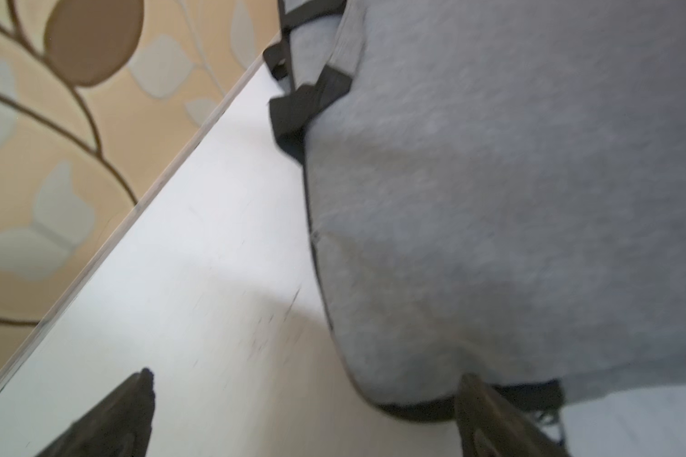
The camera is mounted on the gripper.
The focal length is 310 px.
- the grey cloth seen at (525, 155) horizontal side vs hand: Right.
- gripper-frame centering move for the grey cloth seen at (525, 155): 10.0 centimeters right and 4.9 centimeters up.
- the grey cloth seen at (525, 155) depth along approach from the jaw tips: 7.2 centimeters.
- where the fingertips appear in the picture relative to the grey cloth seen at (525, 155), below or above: Below.
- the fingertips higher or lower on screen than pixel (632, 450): Higher.
